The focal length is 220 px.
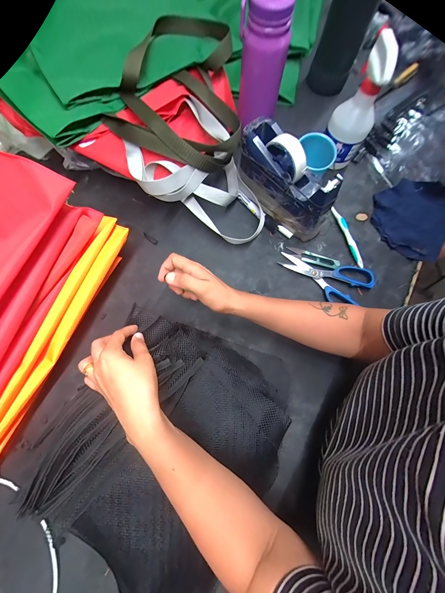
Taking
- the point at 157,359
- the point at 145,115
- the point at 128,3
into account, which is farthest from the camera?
the point at 128,3

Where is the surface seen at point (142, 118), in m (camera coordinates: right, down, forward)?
(-0.139, -0.310, 0.389)

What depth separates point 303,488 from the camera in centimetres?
32.7

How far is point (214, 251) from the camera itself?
0.440 m

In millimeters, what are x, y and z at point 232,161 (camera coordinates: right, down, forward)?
(22, -290, 480)

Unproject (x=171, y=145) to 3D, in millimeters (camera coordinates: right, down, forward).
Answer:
(-88, -261, 387)

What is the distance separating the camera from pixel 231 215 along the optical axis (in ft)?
1.529

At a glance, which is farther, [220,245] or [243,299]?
[220,245]

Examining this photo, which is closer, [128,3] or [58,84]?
[58,84]

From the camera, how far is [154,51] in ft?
1.415

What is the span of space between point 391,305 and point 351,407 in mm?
244

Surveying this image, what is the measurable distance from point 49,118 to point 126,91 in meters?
0.139

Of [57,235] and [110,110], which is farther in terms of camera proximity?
[110,110]

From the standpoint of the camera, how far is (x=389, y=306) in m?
0.416

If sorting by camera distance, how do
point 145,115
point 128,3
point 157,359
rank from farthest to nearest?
point 128,3, point 145,115, point 157,359

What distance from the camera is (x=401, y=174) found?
478 millimetres

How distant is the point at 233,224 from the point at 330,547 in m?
0.467

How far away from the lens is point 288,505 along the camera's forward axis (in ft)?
1.034

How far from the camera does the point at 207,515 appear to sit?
0.747ft

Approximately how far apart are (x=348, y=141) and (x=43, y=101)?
22.08 inches

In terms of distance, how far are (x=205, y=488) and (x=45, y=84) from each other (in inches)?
27.35

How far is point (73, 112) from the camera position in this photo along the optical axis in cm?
39.3

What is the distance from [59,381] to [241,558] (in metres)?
0.355
